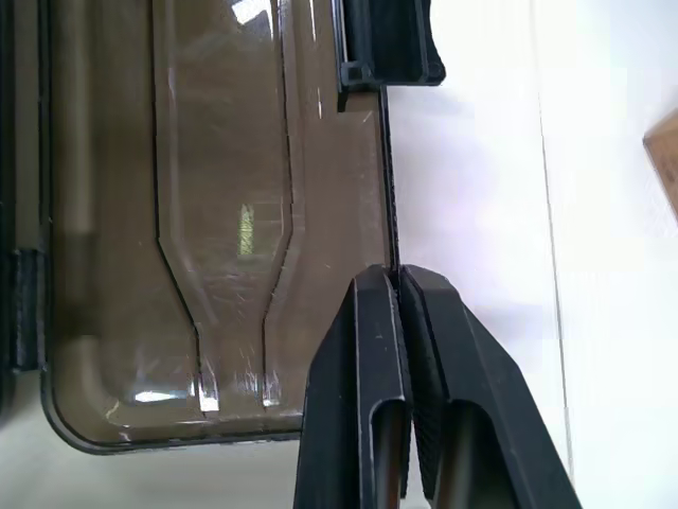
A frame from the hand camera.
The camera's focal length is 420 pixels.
**Question:** What depth does the camera see the black latch at (387, 41) at? Tell me briefly.
**Answer:** Roughly 0.107 m.

**Question:** I'm checking: the spot at pixel (153, 295) further than 0.24 m from the camera? Return a boolean.
**Answer:** false

**Question:** distance camera the spot at pixel (502, 48)
Tell me briefly.
**Answer:** Looks like 0.216 m.

**Question:** need distance the black latch at (387, 41) to the spot at pixel (502, 48)
Answer in a sentence.
**Answer:** I get 0.142 m.

